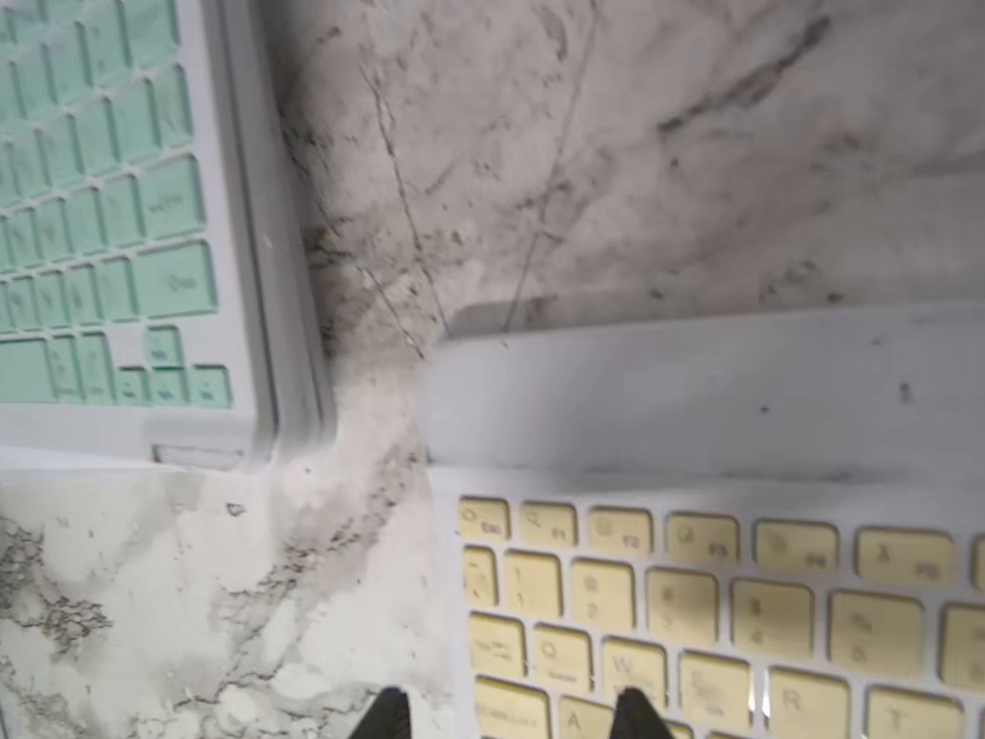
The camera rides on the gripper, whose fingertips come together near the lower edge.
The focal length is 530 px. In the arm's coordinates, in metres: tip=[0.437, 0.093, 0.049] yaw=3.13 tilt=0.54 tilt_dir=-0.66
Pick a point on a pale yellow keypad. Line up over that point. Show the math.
Pale yellow keypad: at (910, 661)
Spot straight below the gripper: (583, 626)
Gap right in the image ≈ 0.065 m
Gap up in the image ≈ 0.009 m, after correcting for the viewing angle (in raw pixels, the point is below the landing spot)
Image right, in the arm's axes = (cos(yaw), sin(yaw)) = (cos(3.13), sin(3.13)) = (-1.000, 0.012)
Image up, in the arm's axes = (-sin(yaw), cos(yaw)) = (-0.012, -1.000)
Move = gap right · image right + gap up · image up = 0.065 · (-1.000, 0.012) + 0.009 · (-0.012, -1.000) = (-0.065, -0.008) m
Goal = tip + move = (0.437, 0.093) + (-0.065, -0.008) = (0.372, 0.085) m
Distance to move = √((-0.065)² + (-0.008)²) = 0.065 m
Already lined up (within 0.02 m)? 0.065 ≥ 0.02, so no
